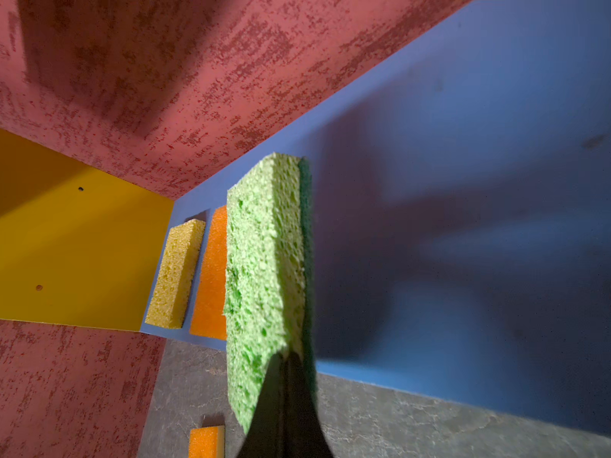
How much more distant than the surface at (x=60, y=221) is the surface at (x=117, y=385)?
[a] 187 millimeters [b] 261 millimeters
[b] 261 millimeters
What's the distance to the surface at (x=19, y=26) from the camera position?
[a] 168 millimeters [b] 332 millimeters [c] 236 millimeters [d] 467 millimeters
[c] 236 millimeters
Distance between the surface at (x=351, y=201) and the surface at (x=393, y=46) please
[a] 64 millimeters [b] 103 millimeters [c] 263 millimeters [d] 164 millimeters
[d] 164 millimeters
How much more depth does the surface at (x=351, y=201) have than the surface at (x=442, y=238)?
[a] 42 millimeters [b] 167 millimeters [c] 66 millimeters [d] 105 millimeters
[a] 42 millimeters
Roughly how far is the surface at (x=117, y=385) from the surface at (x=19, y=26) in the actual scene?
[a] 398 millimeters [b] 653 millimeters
[b] 653 millimeters
